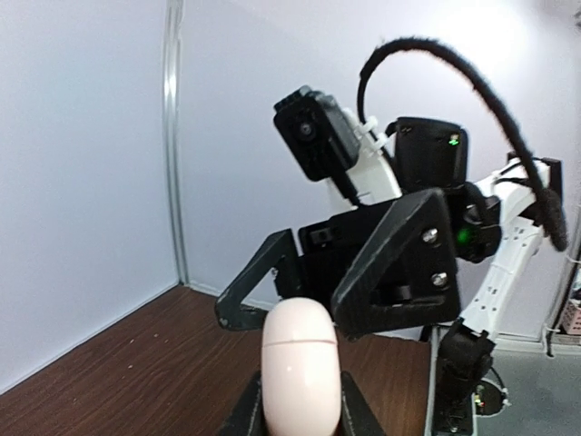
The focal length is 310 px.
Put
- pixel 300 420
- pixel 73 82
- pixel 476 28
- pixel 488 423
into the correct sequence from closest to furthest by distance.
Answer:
pixel 300 420 < pixel 488 423 < pixel 476 28 < pixel 73 82

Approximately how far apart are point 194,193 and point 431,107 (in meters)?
0.637

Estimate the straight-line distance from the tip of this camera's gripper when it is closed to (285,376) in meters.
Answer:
0.034

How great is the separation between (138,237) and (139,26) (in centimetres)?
57.1

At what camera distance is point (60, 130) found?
488 mm

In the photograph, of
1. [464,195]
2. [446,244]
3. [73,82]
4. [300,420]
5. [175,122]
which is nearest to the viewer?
[300,420]

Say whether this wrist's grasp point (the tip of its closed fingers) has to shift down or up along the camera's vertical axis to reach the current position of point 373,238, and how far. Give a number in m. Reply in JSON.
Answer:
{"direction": "up", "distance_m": 0.048}

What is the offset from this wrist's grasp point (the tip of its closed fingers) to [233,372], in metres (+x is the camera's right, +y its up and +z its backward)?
(-0.122, -0.219, -0.427)

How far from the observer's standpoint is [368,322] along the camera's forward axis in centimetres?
10.6

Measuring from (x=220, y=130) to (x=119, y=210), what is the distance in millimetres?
325

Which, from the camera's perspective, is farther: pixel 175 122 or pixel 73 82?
pixel 175 122

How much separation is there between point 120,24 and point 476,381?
3.464ft

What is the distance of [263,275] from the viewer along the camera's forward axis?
17.1 centimetres

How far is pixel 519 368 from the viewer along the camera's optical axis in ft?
1.532

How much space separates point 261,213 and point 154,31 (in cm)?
60.3

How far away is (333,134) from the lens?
0.159m

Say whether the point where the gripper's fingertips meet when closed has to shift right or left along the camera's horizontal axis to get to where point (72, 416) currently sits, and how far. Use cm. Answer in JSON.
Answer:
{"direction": "left", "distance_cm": 38.7}

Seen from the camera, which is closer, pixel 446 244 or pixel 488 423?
pixel 446 244

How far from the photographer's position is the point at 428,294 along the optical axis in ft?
0.445

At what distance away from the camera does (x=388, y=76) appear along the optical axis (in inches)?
21.61

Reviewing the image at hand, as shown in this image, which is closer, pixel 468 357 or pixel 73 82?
pixel 468 357

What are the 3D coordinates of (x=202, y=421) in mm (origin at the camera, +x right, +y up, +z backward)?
(-152, -307, -403)

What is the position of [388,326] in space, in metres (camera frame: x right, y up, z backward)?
(0.036, -0.039, -0.113)

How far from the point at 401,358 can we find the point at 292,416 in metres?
0.580

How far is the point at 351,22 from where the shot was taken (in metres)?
0.539

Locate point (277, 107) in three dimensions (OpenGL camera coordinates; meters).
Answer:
(-0.012, 0.069, -0.166)

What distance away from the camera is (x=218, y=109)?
28.33 inches
